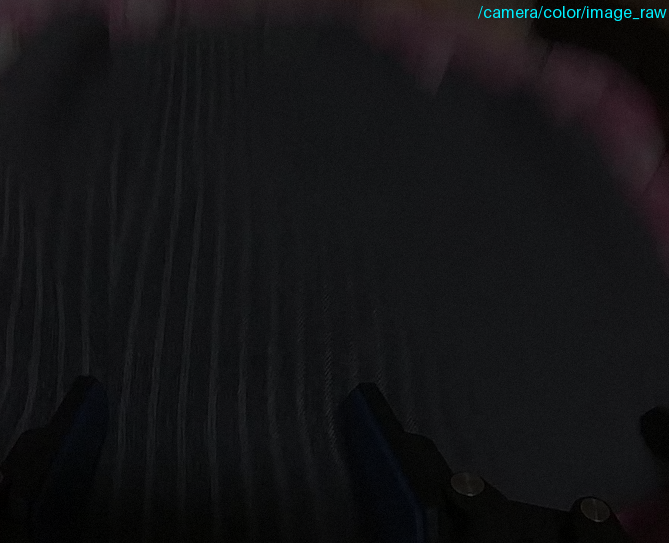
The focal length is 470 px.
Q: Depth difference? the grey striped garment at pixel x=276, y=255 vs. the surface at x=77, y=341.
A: Around 4 centimetres.
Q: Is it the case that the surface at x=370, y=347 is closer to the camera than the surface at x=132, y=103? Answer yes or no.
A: Yes.
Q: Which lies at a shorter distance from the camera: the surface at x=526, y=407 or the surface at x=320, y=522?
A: The surface at x=320, y=522.
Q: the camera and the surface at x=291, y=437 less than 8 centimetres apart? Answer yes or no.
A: No.
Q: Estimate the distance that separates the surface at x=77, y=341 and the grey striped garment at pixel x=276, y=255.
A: Around 7 centimetres.
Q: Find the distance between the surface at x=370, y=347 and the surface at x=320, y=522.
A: Around 6 centimetres.
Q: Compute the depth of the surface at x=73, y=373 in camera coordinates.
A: Around 11 centimetres.
